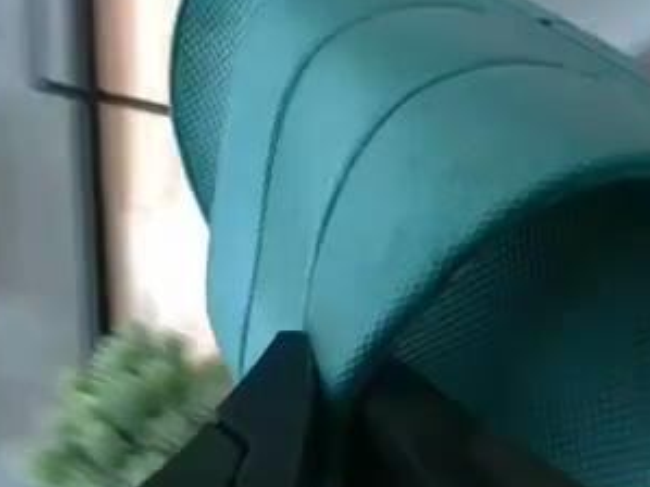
Looking through the camera, the surface at column 270, row 320 is about 4.8in away.
Looking through the camera, the surface at column 303, row 429 is about 2.9in away.
Looking through the camera, the surface at column 183, row 383 is about 13.5in away.
Looking through the camera, the surface at column 159, row 18 is about 19.6in away.
Looking through the camera, the surface at column 201, row 401 is about 13.3in away.
Looking through the camera, the surface at column 164, row 198 is about 19.4in away.
